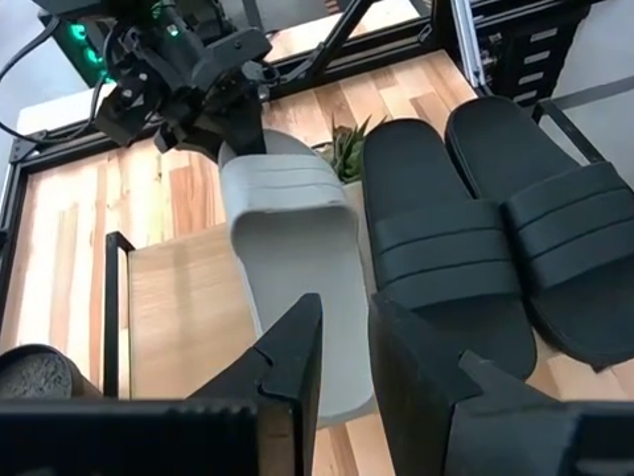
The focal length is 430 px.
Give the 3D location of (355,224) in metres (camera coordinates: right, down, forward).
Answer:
(0.029, -0.010, 0.320)

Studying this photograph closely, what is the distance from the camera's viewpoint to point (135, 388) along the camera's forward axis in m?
0.33

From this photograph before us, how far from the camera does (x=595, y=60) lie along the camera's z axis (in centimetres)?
168.0

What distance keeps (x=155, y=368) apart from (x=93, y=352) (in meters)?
0.24

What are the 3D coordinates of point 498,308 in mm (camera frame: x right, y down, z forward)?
(120, 47, 283)

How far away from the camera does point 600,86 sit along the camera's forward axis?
1603 millimetres

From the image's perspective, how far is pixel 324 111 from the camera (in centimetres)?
67.8

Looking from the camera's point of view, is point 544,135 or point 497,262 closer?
point 497,262

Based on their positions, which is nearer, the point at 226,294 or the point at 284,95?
the point at 226,294

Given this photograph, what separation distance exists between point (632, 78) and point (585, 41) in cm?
26.8

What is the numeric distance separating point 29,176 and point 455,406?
84.3cm

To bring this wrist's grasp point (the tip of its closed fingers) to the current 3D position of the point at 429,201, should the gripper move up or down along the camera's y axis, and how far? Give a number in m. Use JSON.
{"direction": "up", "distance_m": 0.047}

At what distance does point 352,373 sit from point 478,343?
0.281 ft

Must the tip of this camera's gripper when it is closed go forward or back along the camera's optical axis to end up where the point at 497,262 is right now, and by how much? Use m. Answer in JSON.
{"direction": "forward", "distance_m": 0.172}

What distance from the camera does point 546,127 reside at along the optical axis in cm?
36.4

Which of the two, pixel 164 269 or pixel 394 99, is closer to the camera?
pixel 164 269

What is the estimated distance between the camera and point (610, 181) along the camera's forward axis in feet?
0.94

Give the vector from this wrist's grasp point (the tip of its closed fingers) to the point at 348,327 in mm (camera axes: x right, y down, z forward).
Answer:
(13, 43, 192)

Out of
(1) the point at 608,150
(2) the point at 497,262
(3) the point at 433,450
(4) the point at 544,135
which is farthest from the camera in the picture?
(1) the point at 608,150

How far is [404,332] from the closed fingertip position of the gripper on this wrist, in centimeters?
2.9

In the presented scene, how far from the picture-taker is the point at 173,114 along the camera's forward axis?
0.34 meters

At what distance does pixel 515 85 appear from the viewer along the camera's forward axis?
2.561 ft

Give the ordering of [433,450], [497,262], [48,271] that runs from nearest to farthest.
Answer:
[433,450] → [497,262] → [48,271]

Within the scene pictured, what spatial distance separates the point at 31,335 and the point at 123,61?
1.372 feet

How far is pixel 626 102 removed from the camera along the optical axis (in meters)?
1.54

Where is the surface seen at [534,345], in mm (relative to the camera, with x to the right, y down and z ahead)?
(141, 70, 276)

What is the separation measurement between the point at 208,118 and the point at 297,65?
0.41 meters
